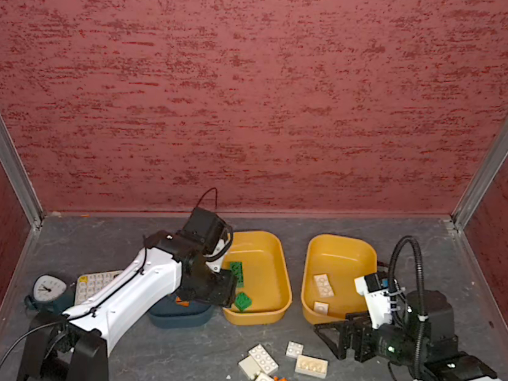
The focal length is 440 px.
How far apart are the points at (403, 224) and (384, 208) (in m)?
0.071
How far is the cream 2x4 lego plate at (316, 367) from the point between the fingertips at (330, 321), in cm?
15.6
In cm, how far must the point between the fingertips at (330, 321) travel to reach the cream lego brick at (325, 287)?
24.2
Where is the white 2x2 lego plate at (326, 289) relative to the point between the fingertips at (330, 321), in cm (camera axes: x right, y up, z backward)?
4.2, 4.4, -23.0
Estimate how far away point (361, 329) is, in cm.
72.9
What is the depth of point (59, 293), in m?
1.019
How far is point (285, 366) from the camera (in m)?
0.949
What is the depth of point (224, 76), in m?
0.958
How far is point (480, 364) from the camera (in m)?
0.618
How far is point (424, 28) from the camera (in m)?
0.889
